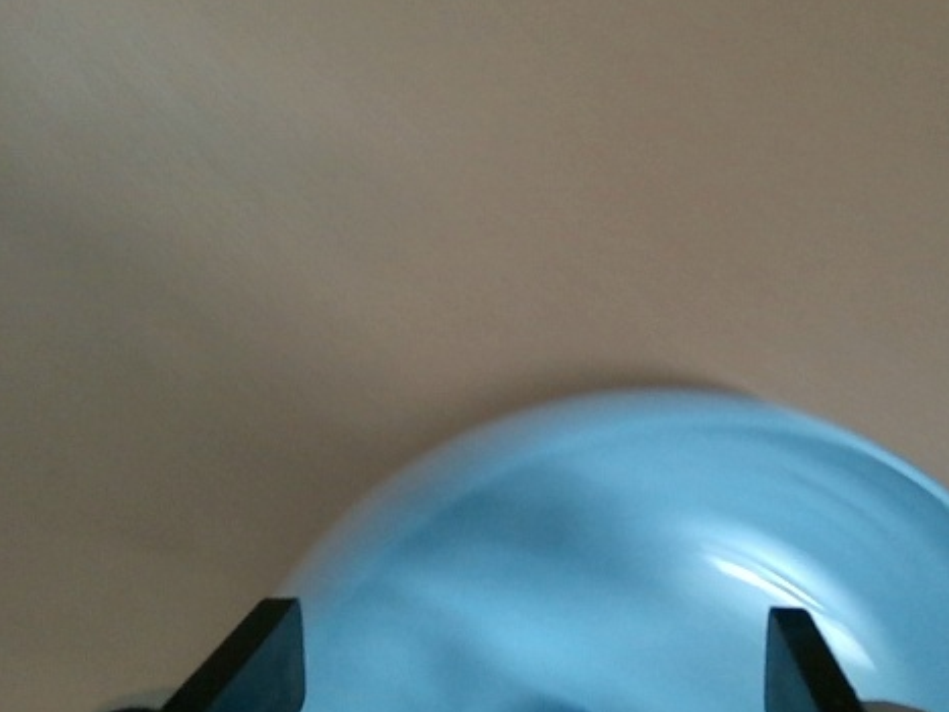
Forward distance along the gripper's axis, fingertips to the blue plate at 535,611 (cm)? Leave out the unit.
2.5
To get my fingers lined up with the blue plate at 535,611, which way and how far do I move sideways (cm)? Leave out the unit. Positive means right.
-0.2
